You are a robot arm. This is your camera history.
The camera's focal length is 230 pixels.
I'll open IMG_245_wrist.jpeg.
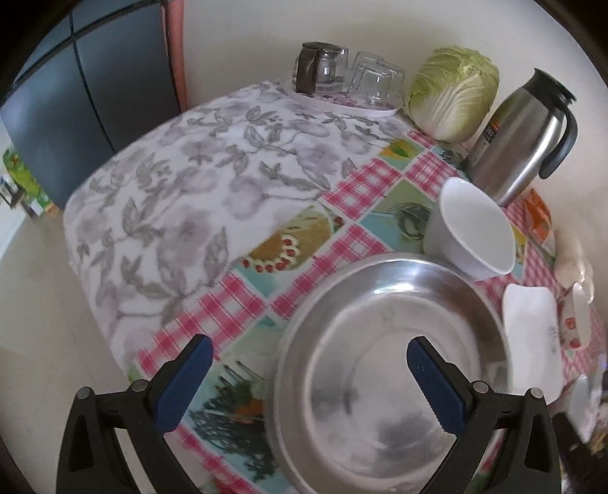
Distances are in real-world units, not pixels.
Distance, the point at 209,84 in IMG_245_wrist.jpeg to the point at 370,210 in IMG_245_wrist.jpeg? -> 116 centimeters
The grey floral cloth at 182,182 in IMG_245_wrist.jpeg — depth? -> 24 centimeters
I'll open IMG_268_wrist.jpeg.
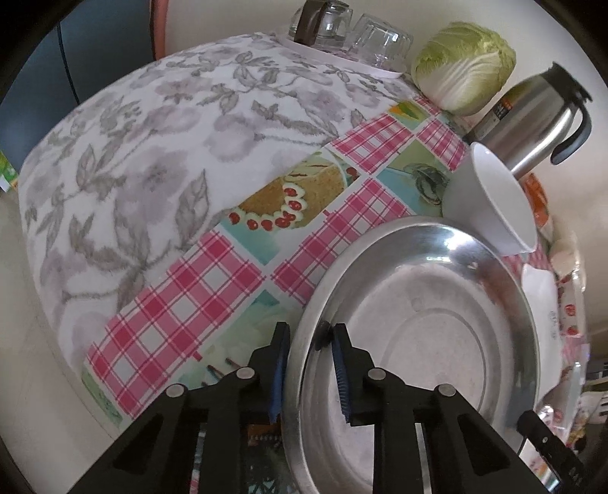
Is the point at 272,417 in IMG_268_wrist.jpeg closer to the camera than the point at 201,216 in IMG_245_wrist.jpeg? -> Yes
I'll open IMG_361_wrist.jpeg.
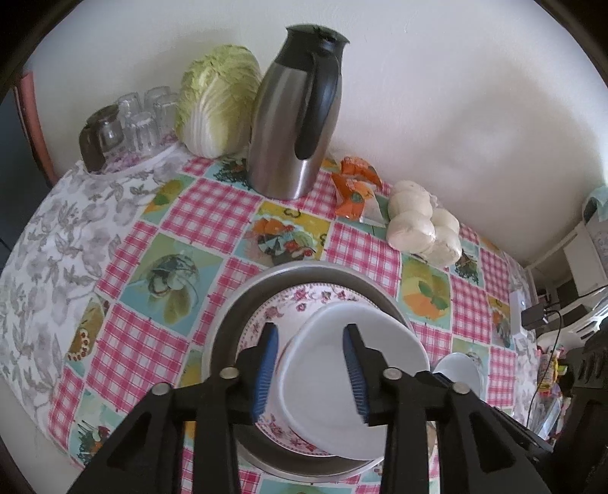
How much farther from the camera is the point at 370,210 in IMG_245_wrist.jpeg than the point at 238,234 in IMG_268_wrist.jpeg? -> 11 centimeters
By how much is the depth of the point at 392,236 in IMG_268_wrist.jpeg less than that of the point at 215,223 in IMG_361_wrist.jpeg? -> 18 centimeters
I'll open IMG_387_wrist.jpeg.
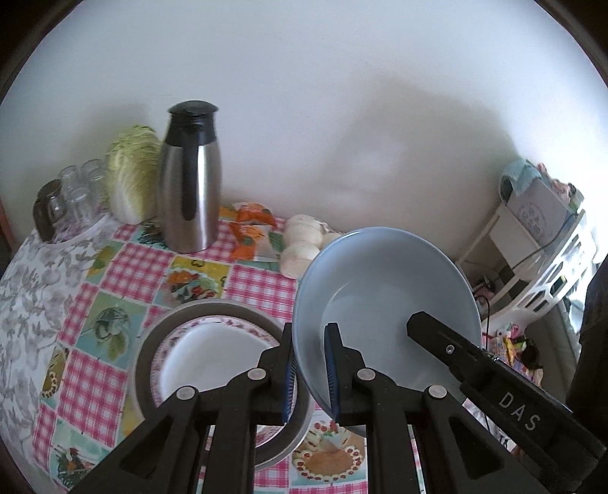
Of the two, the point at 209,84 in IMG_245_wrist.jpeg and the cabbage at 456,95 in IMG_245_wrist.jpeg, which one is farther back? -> The point at 209,84 in IMG_245_wrist.jpeg
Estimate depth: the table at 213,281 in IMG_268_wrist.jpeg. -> 13 centimeters
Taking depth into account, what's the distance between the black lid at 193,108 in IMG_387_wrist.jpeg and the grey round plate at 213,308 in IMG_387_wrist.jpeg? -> 29 centimeters
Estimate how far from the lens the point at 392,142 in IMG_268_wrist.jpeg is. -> 21 centimeters
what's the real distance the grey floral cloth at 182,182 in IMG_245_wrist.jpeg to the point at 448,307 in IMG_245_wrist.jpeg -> 33 centimeters
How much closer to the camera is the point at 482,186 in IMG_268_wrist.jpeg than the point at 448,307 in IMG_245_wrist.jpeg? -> 7 centimeters
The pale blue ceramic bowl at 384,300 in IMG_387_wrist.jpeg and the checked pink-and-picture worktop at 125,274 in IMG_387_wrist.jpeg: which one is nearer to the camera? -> The pale blue ceramic bowl
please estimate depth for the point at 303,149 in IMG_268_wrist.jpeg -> 18 centimeters
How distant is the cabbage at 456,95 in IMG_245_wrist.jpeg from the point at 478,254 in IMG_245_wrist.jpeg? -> 26 centimeters
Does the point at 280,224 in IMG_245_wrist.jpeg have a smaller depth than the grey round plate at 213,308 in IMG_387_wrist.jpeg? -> Yes
